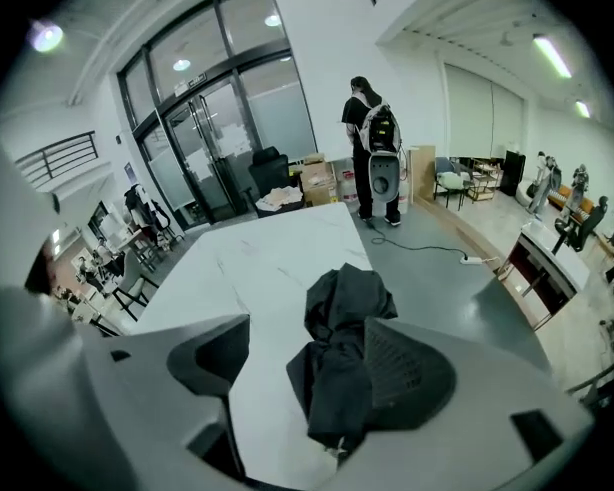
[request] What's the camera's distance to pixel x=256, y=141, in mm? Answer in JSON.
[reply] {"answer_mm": 2191}
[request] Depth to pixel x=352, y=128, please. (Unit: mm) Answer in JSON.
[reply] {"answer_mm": 1233}
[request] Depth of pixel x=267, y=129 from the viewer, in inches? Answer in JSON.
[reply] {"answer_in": 83.2}
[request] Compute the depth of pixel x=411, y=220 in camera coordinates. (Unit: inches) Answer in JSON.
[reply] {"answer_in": 62.8}
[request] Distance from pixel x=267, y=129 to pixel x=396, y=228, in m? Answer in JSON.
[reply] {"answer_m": 2.470}
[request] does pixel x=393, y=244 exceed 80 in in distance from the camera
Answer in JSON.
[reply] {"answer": false}
